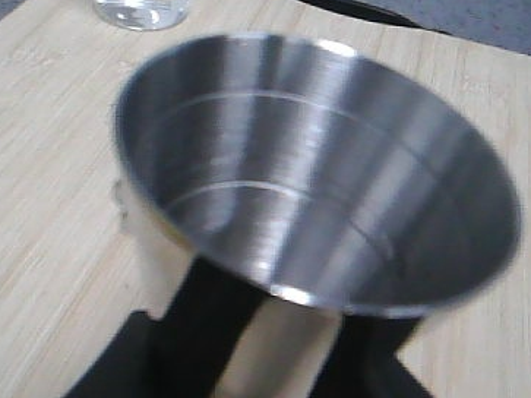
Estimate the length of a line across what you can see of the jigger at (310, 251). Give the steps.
True size ≈ 4.3 cm
Endpoints: (144, 275), (519, 222)
Apparent size = sqrt((519 - 144)^2 + (275 - 222)^2) = 379 px
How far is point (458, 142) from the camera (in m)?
0.09
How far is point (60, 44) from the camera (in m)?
0.31
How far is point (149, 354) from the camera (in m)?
0.10
